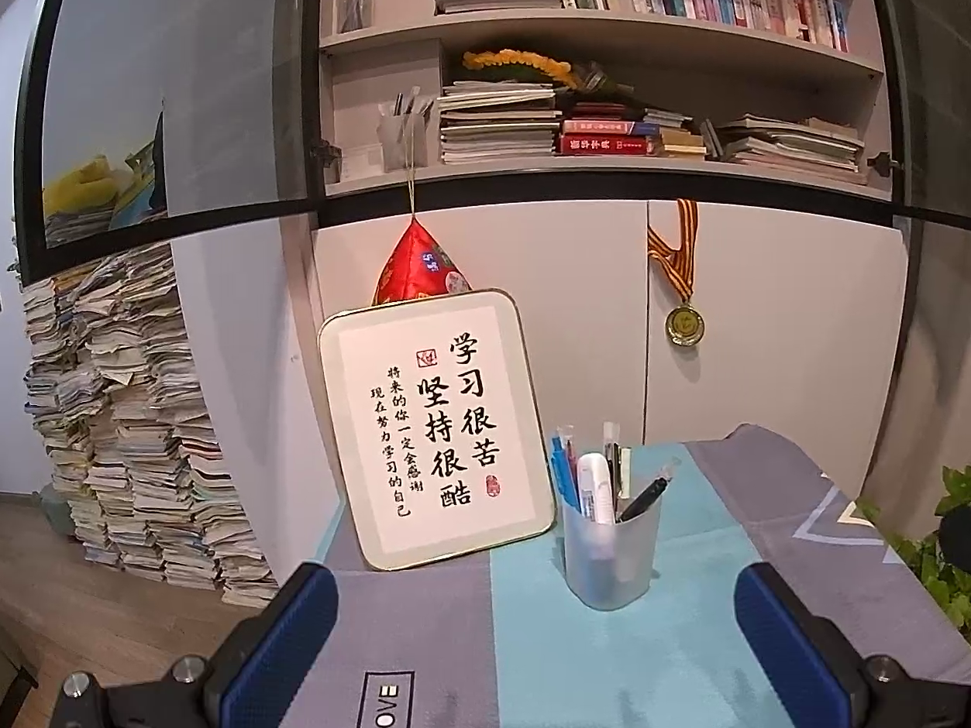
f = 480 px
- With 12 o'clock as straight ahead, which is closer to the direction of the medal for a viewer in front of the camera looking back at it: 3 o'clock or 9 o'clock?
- 9 o'clock
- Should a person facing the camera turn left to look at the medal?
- yes
